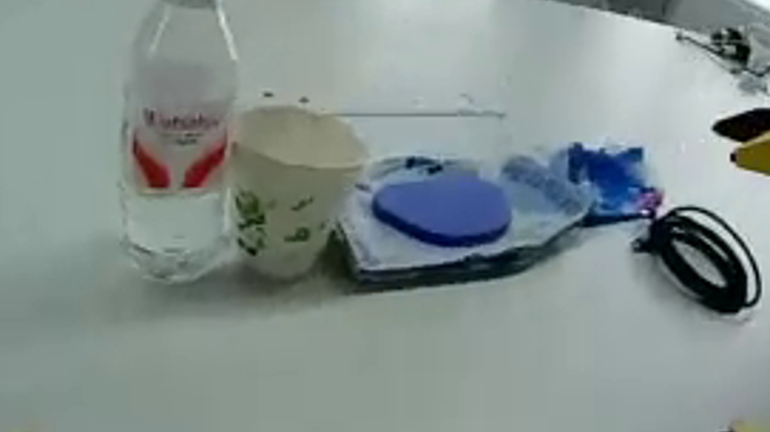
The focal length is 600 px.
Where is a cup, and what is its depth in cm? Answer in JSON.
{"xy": [294, 166], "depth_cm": 29.4}
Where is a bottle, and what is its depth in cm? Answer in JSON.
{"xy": [186, 72], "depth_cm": 24.9}
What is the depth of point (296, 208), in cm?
30.6
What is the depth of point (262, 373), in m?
0.275
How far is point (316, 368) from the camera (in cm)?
28.6
